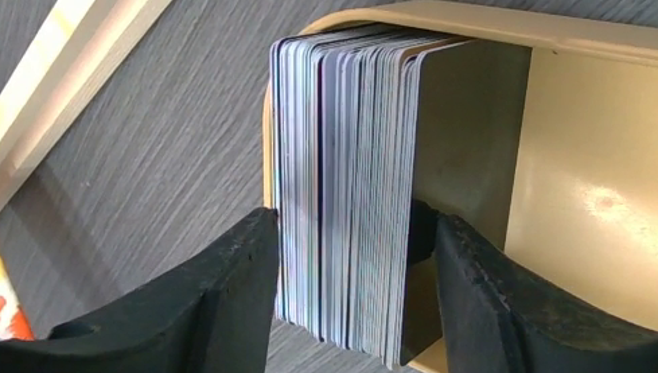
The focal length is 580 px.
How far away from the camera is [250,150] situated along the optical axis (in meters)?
0.25

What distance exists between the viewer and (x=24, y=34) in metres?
0.32

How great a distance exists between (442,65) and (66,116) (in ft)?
0.75

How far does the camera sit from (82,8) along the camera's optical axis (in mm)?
208

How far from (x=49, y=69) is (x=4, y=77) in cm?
14.1

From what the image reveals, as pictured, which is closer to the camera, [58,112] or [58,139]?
[58,112]

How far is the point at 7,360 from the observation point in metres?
0.04

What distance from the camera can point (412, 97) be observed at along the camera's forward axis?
0.13 metres

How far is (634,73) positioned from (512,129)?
0.04 m

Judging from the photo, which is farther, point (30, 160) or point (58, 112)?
point (30, 160)

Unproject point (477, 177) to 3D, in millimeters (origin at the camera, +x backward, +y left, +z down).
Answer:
(-159, -41, -3)

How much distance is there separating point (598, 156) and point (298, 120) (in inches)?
3.41

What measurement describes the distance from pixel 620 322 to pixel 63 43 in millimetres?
214

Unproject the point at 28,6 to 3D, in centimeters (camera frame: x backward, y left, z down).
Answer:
(-30.9, 15.8, -9.5)

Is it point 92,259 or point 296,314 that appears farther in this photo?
point 92,259

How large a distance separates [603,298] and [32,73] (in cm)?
23.1

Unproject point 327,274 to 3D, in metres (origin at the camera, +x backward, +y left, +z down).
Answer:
(-0.159, 0.000, 0.023)

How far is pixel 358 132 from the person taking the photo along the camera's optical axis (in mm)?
138

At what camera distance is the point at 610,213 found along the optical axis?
166 mm

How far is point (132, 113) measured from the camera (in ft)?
0.94

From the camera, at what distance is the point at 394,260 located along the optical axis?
0.477 feet

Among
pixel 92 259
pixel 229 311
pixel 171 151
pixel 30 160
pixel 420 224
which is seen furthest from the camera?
pixel 92 259

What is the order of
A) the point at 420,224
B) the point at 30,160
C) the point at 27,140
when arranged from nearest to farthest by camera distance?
the point at 420,224
the point at 27,140
the point at 30,160
